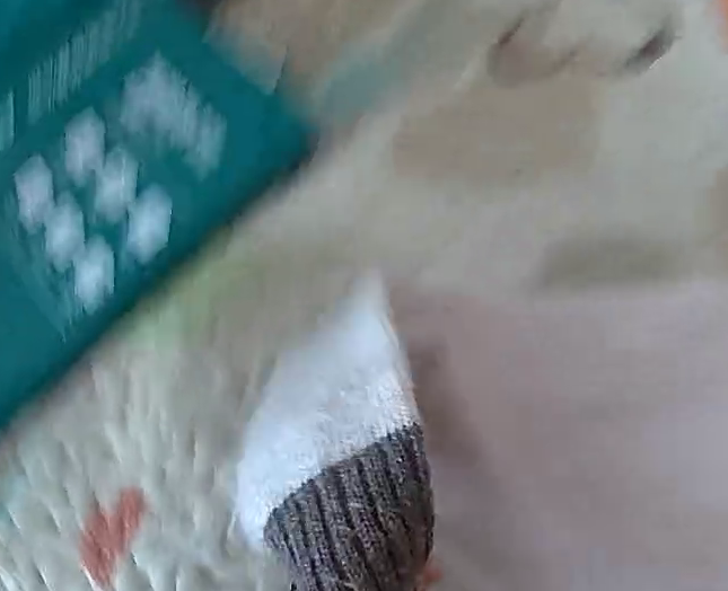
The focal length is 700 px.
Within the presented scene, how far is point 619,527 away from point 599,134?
7.93 inches

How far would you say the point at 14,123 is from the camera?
1.292ft

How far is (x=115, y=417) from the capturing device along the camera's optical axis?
12.63 inches

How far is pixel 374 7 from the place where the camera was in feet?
1.49

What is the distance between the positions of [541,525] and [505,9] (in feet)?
1.15

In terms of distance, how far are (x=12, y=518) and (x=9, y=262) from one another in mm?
146

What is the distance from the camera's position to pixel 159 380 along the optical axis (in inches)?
12.76

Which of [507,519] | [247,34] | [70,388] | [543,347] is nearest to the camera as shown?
[507,519]

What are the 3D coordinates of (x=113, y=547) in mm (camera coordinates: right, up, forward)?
(-110, -108, 275)

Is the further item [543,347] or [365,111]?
[365,111]

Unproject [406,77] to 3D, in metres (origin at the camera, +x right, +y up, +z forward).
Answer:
(0.027, 0.137, 0.420)

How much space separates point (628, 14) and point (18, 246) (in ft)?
1.29

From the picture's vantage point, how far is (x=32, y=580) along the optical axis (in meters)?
0.28

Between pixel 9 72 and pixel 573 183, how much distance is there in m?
0.37

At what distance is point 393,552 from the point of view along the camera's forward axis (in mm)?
104

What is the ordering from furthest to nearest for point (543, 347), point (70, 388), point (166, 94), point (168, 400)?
point (166, 94)
point (70, 388)
point (168, 400)
point (543, 347)

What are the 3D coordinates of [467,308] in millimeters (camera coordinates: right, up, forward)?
(44, -5, 293)

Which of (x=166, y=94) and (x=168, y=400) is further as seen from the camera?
(x=166, y=94)

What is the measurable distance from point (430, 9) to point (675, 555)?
389 mm

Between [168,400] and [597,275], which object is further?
[168,400]

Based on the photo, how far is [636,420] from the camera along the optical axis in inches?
9.20

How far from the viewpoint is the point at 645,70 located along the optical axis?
1.153ft

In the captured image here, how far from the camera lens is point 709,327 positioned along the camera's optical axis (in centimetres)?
24.5
